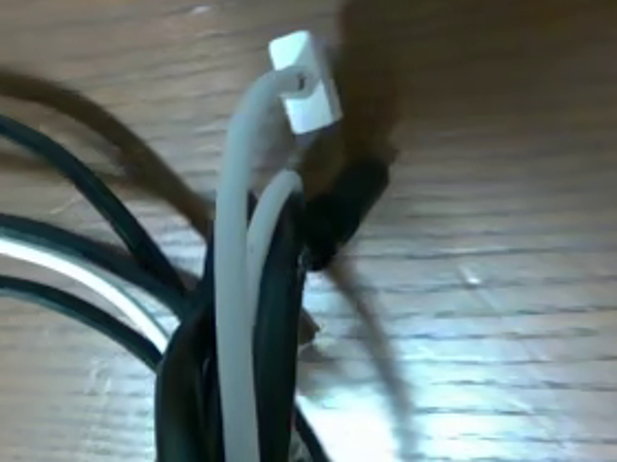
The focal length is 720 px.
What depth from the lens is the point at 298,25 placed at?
0.14 meters

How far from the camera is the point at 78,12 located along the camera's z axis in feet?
0.46

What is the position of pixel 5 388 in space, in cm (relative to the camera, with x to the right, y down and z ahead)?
(-7.5, 3.9, 16.7)

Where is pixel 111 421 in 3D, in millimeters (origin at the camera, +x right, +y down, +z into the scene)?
(-47, 45, 163)

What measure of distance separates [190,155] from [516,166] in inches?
2.42

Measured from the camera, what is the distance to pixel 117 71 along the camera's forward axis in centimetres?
14.2

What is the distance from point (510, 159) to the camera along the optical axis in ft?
0.44

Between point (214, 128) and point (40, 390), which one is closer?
point (214, 128)

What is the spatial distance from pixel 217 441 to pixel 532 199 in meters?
0.08

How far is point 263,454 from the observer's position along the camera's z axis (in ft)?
0.26

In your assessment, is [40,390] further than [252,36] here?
Yes

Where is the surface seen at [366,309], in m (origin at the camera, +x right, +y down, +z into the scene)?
(0.011, 0.016, 0.146)

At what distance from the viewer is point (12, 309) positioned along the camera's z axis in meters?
0.16

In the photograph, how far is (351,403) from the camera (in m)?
0.15

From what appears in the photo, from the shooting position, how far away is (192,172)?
14.5 centimetres

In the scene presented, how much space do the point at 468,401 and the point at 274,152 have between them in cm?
6.3

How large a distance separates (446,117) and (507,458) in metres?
0.07

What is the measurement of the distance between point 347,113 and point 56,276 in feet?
0.24

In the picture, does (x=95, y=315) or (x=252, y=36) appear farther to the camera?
(x=95, y=315)

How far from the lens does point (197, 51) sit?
139 millimetres

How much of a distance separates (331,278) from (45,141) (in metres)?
0.07
